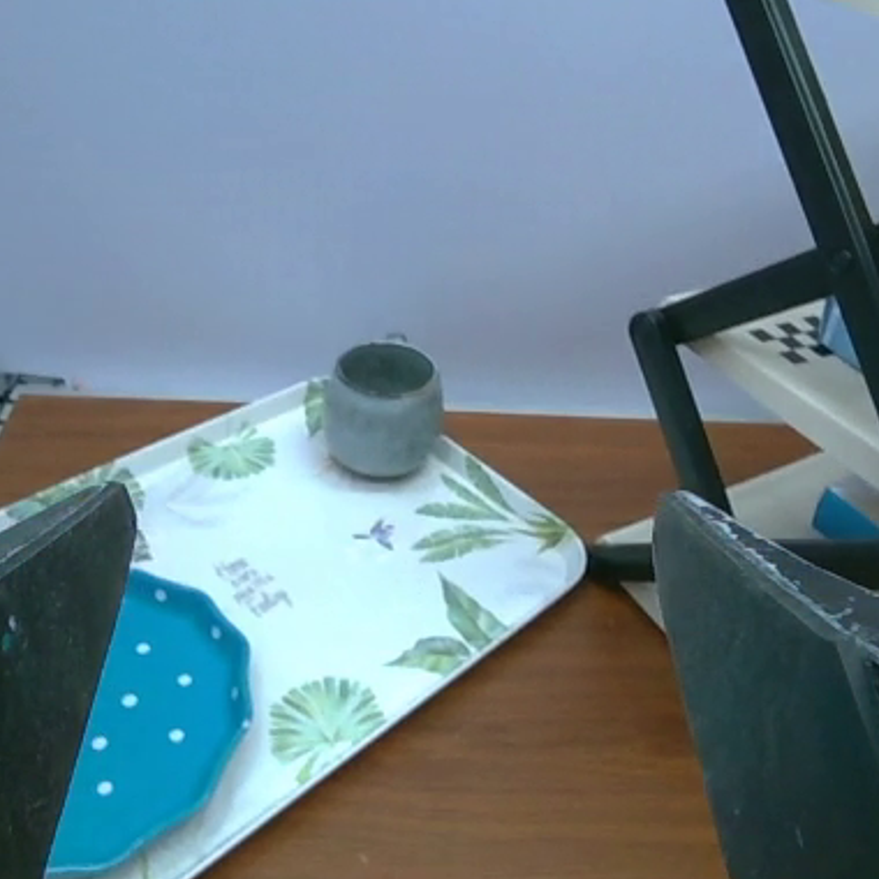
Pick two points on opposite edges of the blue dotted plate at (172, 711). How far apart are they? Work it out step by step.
Actual size ≈ 15.6 cm
Edge pixels: (131, 854), (204, 596)
Size in the image = √((204 - 131)² + (854 - 596)²) = 268 px
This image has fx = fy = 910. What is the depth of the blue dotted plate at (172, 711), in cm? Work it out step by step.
Distance = focal length × actual size / size in the image = 910 × 15.6 / 268 = 53.0 cm
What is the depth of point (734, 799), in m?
0.11
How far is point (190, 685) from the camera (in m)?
0.53
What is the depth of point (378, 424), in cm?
68.0
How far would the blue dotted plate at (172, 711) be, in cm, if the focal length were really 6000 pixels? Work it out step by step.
Distance = focal length × actual size / size in the image = 6000 × 15.6 / 268 = 349.3 cm
